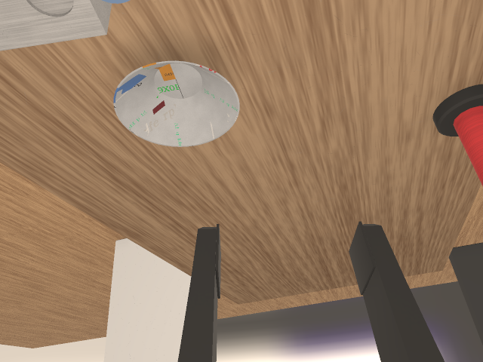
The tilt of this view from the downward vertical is 59 degrees.
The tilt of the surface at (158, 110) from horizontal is 48 degrees.
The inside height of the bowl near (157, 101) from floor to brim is 1.7 inches.
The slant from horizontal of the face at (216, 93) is 48 degrees.
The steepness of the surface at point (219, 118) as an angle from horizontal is 49 degrees.
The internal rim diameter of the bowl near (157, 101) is 5.3 inches.
